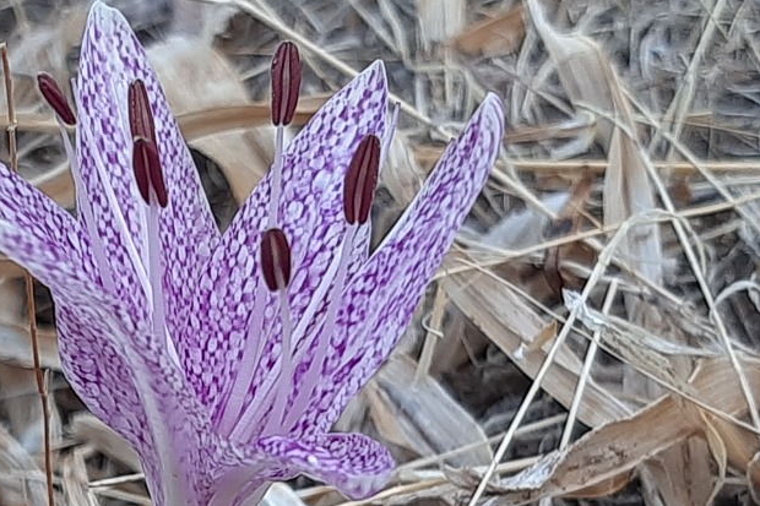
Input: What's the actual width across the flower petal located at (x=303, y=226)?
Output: 1.3 cm
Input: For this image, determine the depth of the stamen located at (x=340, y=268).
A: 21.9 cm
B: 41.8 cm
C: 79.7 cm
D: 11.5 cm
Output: A: 21.9 cm
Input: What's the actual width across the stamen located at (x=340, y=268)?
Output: 0.3 cm
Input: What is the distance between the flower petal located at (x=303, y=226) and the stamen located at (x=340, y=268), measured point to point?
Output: 1.5 cm
